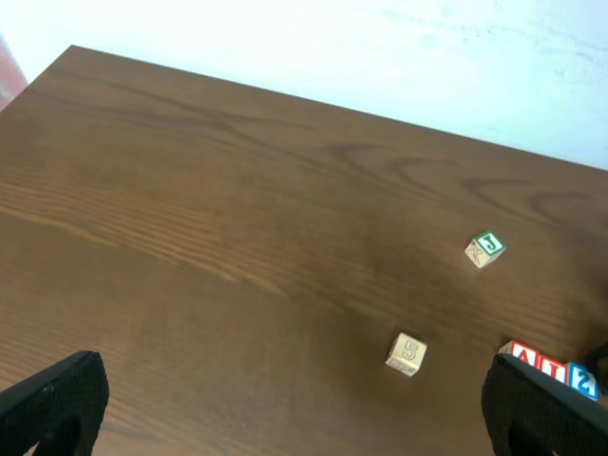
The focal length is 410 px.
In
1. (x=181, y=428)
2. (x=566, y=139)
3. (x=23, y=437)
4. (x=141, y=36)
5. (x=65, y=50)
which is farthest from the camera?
(x=65, y=50)

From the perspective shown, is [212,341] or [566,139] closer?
[212,341]

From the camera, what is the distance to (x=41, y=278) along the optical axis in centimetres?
47.4

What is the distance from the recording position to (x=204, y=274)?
1.619 ft

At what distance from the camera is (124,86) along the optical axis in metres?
0.67

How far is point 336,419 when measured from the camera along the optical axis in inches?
16.33

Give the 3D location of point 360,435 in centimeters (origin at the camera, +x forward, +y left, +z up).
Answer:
(40.8, -5.6, -20.6)

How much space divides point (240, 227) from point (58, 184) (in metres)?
0.26

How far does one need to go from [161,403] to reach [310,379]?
15.4 centimetres

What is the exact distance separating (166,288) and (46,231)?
181 millimetres

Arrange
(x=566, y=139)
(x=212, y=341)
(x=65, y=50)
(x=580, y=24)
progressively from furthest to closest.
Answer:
(x=65, y=50) → (x=566, y=139) → (x=580, y=24) → (x=212, y=341)

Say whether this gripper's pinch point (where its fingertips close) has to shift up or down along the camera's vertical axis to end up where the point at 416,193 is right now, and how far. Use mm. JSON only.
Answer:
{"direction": "up", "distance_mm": 83}

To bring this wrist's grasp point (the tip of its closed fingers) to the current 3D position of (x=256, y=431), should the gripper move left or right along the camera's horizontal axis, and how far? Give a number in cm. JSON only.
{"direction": "left", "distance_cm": 4.3}

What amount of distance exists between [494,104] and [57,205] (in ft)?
2.14

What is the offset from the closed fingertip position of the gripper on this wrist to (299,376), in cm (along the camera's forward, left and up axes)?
(34.0, 0.1, -12.4)

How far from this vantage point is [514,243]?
55.2 centimetres

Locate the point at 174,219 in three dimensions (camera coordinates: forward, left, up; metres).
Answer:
(0.534, 0.170, 0.011)

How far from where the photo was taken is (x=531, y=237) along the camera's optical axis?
22.04 inches

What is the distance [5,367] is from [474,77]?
0.71 m

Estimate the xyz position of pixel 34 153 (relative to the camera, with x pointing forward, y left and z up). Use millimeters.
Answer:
(580, 390, 107)

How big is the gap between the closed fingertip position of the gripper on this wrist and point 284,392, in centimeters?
35.8

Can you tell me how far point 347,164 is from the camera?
2.003 ft

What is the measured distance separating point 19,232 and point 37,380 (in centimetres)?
53.3

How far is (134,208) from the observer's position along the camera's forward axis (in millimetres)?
539

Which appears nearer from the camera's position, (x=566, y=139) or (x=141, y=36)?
(x=566, y=139)

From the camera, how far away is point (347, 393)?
0.43 m

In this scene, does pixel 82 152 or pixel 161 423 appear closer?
pixel 161 423
